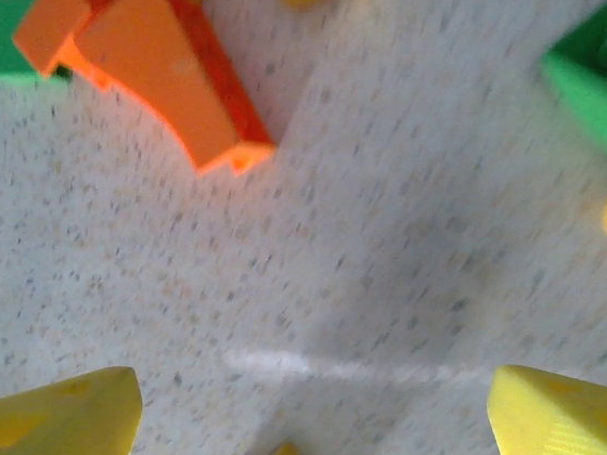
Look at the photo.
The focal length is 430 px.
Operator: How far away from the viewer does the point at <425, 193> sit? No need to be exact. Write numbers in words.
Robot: fifteen centimetres
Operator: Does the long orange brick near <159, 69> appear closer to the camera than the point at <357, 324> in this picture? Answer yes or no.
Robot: yes
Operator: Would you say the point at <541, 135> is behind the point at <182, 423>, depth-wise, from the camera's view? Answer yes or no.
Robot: no
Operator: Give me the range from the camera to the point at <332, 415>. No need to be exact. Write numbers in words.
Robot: seventeen centimetres
